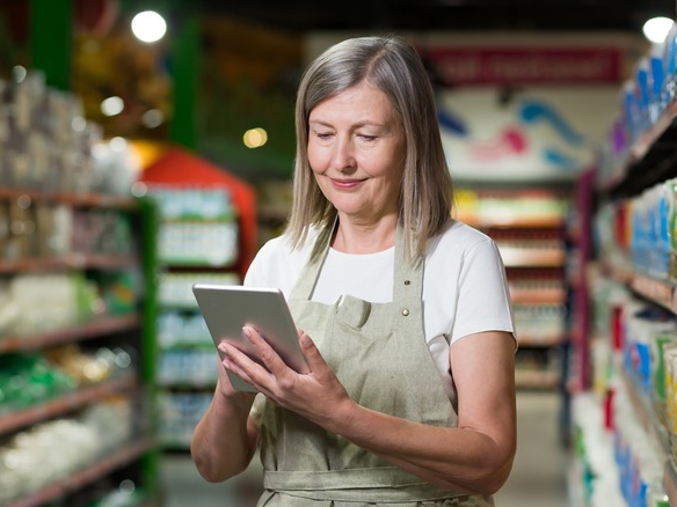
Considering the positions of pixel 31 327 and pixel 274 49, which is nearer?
pixel 31 327

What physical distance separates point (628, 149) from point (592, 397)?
2475mm

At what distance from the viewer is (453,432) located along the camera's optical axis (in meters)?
1.95

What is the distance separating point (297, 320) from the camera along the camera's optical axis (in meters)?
2.17

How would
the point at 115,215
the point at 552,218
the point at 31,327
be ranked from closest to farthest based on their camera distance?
the point at 31,327
the point at 115,215
the point at 552,218

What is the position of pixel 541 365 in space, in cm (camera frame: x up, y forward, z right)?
(-134, 1381, 243)

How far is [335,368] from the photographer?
214 cm

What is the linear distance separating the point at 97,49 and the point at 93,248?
16.8ft

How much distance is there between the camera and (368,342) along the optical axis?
2115mm

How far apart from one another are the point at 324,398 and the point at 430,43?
402 inches

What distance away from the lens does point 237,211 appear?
9662mm

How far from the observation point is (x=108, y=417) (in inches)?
256

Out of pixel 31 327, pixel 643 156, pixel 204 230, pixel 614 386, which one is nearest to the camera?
pixel 643 156

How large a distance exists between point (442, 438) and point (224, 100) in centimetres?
1113

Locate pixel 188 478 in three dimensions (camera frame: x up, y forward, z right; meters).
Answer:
(-1.66, 8.53, -1.11)

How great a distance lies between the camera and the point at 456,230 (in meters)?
2.16

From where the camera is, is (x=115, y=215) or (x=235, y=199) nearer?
(x=115, y=215)

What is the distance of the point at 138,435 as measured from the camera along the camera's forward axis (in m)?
6.99

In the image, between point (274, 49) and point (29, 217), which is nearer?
point (29, 217)

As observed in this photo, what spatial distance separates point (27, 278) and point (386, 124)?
3905 mm

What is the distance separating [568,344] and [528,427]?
105 centimetres

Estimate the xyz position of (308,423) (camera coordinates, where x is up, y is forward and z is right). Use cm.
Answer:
(-32, 215, -6)

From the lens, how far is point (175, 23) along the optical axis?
1075cm
